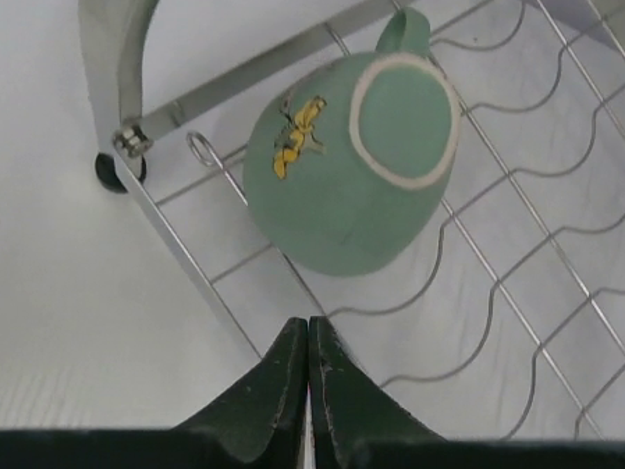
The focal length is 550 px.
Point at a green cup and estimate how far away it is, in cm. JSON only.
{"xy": [351, 153], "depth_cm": 18.0}
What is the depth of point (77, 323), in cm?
24.3
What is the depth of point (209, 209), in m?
0.271
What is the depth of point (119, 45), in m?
0.143
